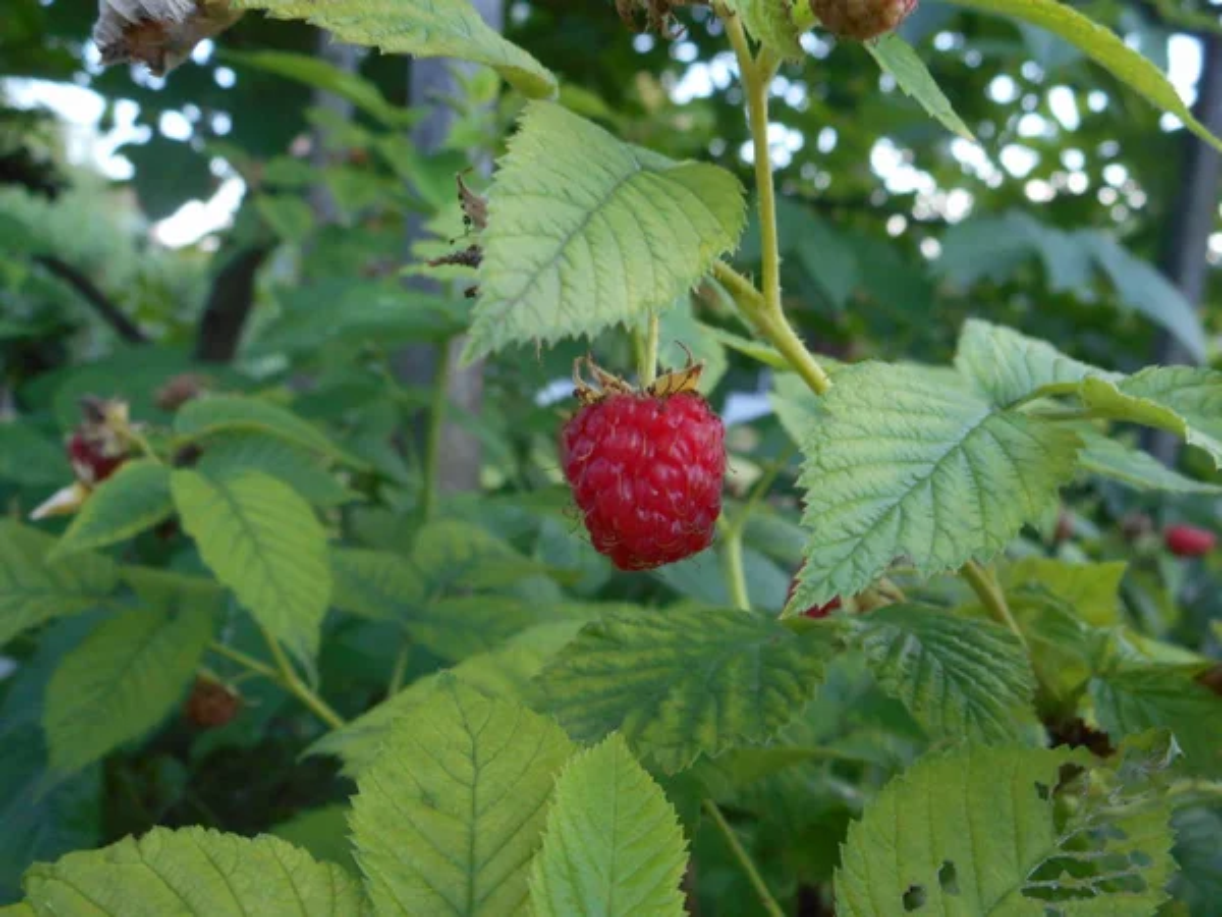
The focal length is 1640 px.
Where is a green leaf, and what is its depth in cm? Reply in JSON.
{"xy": [683, 681], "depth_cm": 22.1}
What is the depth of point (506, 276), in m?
0.188
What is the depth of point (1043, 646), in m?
0.238
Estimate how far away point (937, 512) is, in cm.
20.6
